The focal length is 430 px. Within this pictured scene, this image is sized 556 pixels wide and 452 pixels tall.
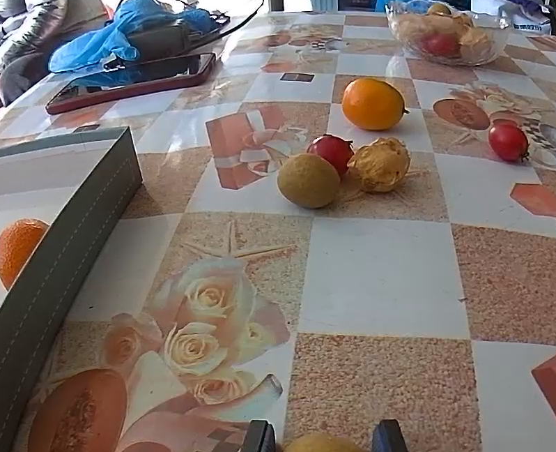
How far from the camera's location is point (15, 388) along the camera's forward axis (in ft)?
0.42

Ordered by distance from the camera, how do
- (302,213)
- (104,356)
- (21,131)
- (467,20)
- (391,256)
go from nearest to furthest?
1. (104,356)
2. (391,256)
3. (302,213)
4. (21,131)
5. (467,20)

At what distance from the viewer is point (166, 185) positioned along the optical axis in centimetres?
23.2

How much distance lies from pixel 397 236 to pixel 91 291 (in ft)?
0.45

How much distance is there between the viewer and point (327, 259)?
0.576 feet

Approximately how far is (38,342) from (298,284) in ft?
0.35

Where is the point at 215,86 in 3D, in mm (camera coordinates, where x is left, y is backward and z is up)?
(53, -345, 119)

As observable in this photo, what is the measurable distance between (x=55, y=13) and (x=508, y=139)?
1.35 m

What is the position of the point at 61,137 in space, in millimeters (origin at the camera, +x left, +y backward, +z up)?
(127, -229, 58)

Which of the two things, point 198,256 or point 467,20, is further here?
point 467,20

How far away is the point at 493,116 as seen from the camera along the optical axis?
0.28m

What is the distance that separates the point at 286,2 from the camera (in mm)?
1425

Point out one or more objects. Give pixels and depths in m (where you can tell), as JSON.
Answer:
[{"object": "red fruit", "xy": [331, 151], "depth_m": 0.209}, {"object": "person", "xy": [19, 13]}, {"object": "blue bag", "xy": [95, 47], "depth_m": 0.434}, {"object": "tablet", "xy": [131, 81], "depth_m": 0.370}, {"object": "grey-walled tray", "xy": [54, 299], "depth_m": 0.157}, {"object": "green-brown fruit", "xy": [309, 181], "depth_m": 0.191}]

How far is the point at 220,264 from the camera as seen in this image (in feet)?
0.58

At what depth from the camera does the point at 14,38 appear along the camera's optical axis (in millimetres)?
1061

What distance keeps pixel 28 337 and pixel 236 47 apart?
0.38 m

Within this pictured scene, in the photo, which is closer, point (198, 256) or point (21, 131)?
point (198, 256)

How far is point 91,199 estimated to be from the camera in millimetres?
185
